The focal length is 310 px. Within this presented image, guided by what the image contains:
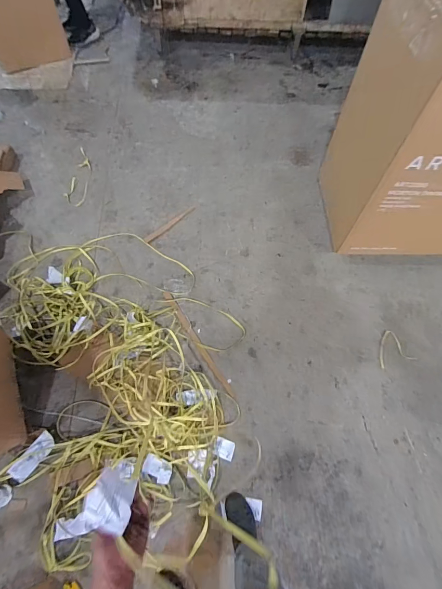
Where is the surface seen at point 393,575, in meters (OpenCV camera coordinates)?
(0.662, 1.081, 1.173)

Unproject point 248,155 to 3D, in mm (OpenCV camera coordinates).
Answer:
(198, -1015, 2221)

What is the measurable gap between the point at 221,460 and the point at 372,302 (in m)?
1.15

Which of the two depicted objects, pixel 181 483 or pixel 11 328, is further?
pixel 11 328

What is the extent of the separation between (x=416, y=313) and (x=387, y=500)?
92.8 centimetres

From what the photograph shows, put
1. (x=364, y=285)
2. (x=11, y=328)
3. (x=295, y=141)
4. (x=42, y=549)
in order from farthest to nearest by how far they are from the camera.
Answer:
(x=295, y=141), (x=364, y=285), (x=11, y=328), (x=42, y=549)

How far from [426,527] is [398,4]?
197.4cm

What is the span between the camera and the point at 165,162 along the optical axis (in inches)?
84.42

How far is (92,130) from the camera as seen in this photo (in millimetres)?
2202

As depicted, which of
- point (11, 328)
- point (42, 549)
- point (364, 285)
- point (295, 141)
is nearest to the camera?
point (42, 549)

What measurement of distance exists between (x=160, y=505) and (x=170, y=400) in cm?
40.9

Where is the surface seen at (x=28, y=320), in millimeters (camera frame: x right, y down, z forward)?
(-988, 132, 1571)

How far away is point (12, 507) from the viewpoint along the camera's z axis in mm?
1265

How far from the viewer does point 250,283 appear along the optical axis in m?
1.74

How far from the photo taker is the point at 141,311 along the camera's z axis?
156.9cm

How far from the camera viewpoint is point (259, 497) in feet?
4.22

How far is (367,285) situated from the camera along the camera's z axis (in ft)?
5.70

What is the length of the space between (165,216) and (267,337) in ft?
3.20

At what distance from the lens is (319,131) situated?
2322 mm

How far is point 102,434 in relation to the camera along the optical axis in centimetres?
135.9

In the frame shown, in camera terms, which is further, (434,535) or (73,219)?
(73,219)

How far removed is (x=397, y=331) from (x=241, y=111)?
1.97 m

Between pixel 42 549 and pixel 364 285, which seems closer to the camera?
pixel 42 549
